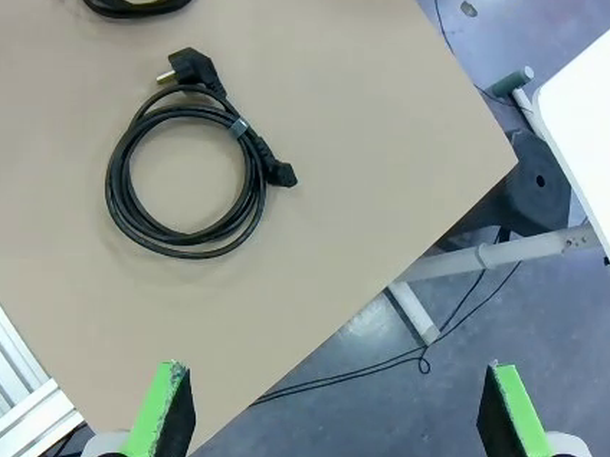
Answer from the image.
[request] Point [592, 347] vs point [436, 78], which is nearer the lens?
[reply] point [436, 78]
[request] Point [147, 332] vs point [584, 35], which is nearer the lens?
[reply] point [147, 332]
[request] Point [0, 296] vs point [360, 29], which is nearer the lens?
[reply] point [0, 296]
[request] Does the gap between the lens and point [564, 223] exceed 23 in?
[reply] yes
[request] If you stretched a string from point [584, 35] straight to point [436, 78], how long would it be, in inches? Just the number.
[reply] 91.5
